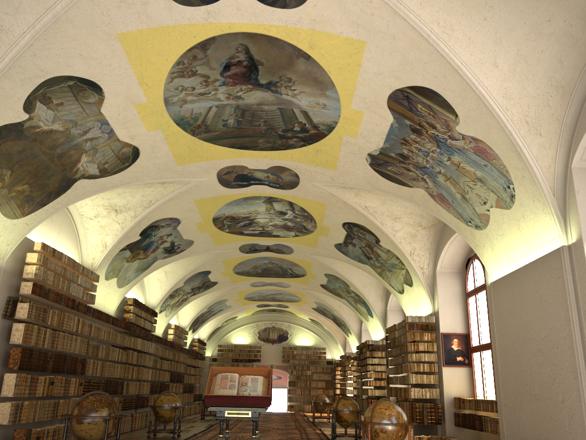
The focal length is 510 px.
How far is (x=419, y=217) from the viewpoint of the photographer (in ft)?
50.2

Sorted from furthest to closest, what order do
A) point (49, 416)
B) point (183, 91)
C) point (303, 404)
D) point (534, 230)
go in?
point (303, 404), point (49, 416), point (183, 91), point (534, 230)

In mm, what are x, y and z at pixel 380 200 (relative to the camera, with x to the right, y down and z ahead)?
(2565, -878, 14912)

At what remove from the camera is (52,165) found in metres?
11.0

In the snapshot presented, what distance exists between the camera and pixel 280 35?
891cm

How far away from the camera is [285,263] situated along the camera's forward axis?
2473cm

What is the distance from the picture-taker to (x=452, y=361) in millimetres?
15220

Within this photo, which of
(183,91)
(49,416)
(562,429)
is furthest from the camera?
(49,416)

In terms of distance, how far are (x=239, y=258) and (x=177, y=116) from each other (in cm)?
1304

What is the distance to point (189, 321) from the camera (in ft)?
102

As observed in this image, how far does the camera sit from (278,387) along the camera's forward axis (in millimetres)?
42012

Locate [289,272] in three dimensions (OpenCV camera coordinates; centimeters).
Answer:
(-20, 225, 2662)

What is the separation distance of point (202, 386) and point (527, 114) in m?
33.3

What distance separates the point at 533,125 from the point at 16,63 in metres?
8.61

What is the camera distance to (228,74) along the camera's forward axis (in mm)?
10079

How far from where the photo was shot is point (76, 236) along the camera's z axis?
15.6m

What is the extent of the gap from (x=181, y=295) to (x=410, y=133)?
1786 cm

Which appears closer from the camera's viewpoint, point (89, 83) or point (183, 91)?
point (89, 83)

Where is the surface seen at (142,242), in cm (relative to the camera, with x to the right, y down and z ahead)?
(-512, 40, 1723)

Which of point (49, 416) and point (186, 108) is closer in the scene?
point (186, 108)

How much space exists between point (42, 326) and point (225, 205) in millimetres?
6616

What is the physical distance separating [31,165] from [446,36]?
8.41 meters

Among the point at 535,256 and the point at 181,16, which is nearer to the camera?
the point at 181,16
